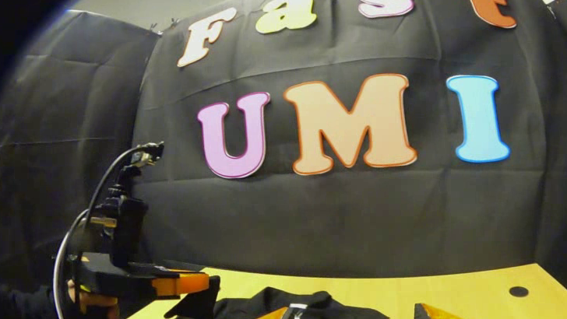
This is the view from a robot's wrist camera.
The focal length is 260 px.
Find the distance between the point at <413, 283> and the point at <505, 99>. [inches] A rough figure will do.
roughly 26 inches

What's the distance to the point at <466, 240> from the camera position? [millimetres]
roughly 543 millimetres

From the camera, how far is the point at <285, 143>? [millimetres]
roughly 788 millimetres

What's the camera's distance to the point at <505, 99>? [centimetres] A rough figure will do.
roughly 53 centimetres

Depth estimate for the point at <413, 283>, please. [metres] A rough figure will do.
roughly 0.51 metres

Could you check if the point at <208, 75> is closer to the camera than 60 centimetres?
no

